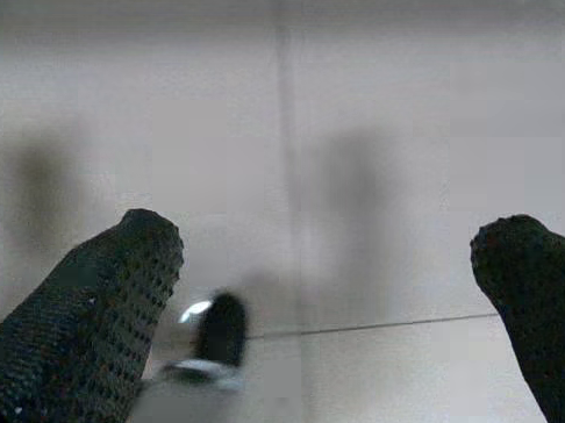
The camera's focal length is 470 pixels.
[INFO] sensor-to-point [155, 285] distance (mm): 87
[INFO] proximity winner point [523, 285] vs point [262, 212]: point [523, 285]
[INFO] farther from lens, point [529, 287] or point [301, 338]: point [301, 338]
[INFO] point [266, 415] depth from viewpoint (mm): 613
